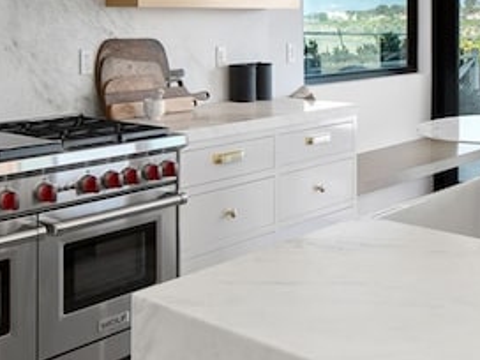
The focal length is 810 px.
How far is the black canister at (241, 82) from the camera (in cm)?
429.3
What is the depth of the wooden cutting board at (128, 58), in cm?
379.9
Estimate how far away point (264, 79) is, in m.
4.379
